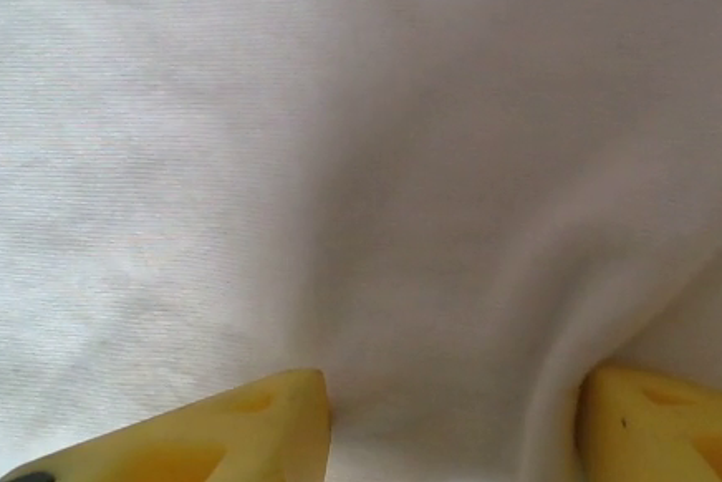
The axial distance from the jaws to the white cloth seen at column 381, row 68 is 1.9 centimeters.
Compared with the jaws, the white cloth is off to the left.
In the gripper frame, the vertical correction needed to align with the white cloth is 4.3 centimeters up.
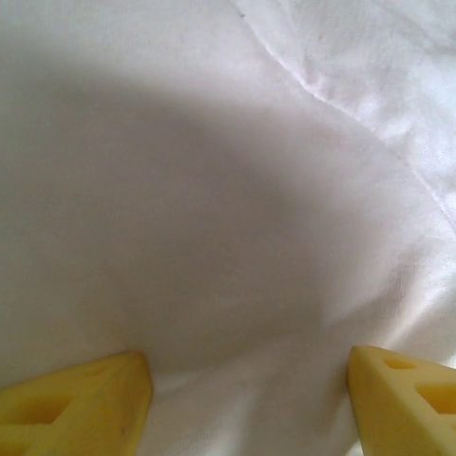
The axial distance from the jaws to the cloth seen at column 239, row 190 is 2.1 centimeters.
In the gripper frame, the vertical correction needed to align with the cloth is 3.9 centimeters up.
